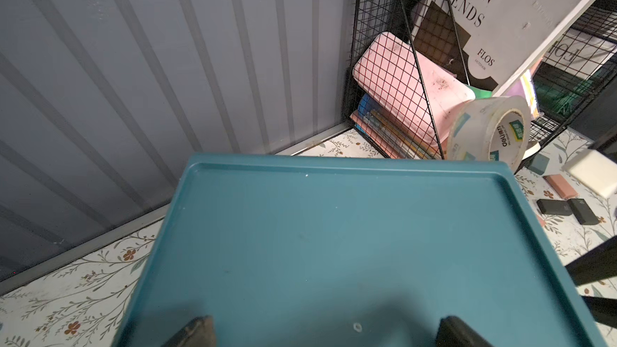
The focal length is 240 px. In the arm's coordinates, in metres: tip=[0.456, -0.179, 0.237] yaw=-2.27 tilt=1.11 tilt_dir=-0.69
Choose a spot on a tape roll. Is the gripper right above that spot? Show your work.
Tape roll: at (494, 130)
Going straight down, the gripper lands at: (322, 330)
Offset right in the image: about 0.210 m
Offset up in the image: about 0.216 m
Image right, in the arm's axes = (cos(yaw), sin(yaw)) = (cos(-2.27), sin(-2.27)) = (-0.644, -0.765)
Image up, in the arm's axes = (-sin(yaw), cos(yaw)) = (0.765, -0.644)
Move = offset right * image right + offset up * image up = 0.210 * (-0.644, -0.765) + 0.216 * (0.765, -0.644) = (0.030, -0.300) m
Goal = tip + move = (0.456, -0.179) + (0.030, -0.300) = (0.486, -0.479) m
Length of the move = sqrt(0.030^2 + (-0.300)^2) = 0.301 m
Lined up (within 0.02 m)? 0.301 >= 0.02, so no
